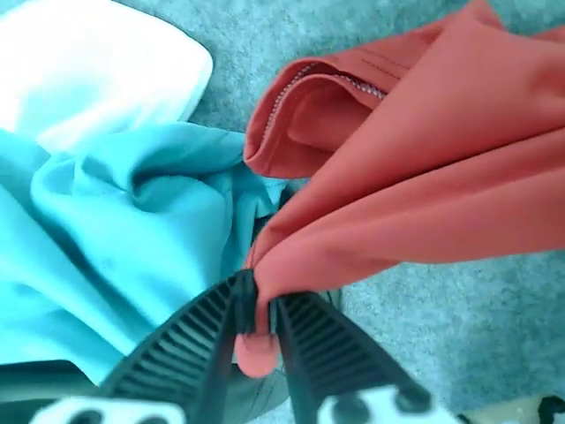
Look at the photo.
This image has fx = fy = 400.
(1) Can you tell me which is farther away, the spot at pixel (x=78, y=108) or the spot at pixel (x=279, y=291)?
Solution: The spot at pixel (x=78, y=108)
(2) Straight-line distance, the spot at pixel (x=160, y=88) to the spot at pixel (x=78, y=108), in centimeters?
Solution: Approximately 4.5 centimetres
(3) I want to know how far the spot at pixel (x=259, y=56) is from the camera. Use centimeters.
Solution: Approximately 19.4 centimetres
(4) Quick one: depth of the spot at pixel (x=507, y=287), in centimeters?
Solution: Approximately 19.7 centimetres
(5) How far back from the lens is the spot at pixel (x=114, y=64), in centimeters?
Solution: Approximately 19.7 centimetres
(6) What is the depth value of the spot at pixel (x=519, y=261), in centimeters?
Solution: Approximately 19.4 centimetres
(7) The spot at pixel (x=160, y=88) — depth, in centimeters?
Solution: Approximately 19.5 centimetres
(8) Estimate the real-world distance between the spot at pixel (x=114, y=64) and the spot at pixel (x=279, y=291). Use centimeters.
Solution: Approximately 14.7 centimetres
